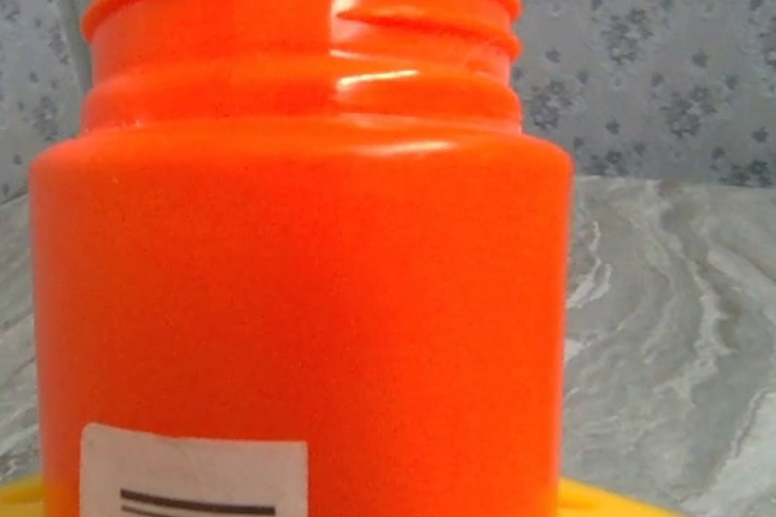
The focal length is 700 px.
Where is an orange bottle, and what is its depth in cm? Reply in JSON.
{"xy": [300, 216], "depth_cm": 4.6}
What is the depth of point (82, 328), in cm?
5.2
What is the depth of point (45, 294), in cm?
5.7
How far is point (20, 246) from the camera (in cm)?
59.1
